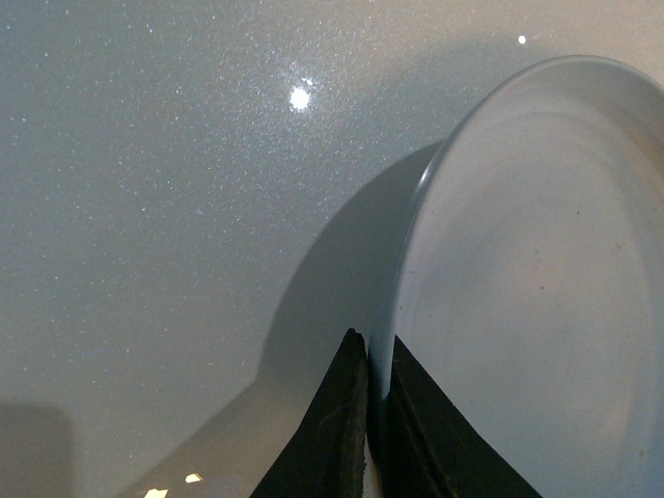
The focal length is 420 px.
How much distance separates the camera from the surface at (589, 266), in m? 0.154 m
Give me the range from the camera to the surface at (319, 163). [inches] 4.9 in
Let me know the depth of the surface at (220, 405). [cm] 11.0 cm
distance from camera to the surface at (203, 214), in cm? 11.0 cm
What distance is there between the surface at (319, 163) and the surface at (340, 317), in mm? 46 mm
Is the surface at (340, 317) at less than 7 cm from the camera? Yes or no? No
